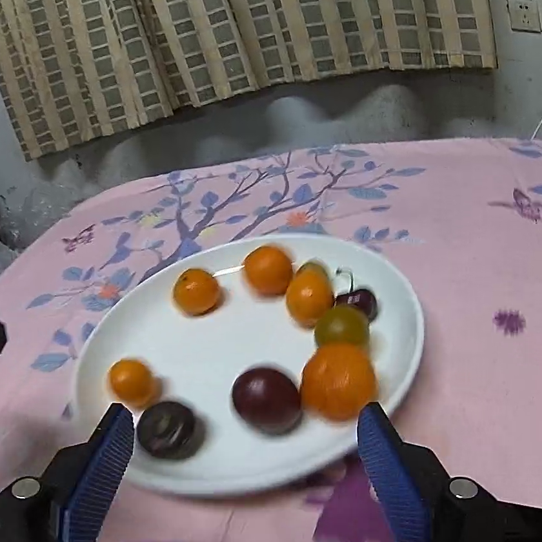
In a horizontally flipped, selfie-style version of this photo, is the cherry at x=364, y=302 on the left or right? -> left
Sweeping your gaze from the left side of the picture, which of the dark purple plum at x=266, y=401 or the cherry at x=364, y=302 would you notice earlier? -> the dark purple plum
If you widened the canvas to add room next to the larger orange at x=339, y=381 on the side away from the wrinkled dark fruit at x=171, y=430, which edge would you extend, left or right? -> right
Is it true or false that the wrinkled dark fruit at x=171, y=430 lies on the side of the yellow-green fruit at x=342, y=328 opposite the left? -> false
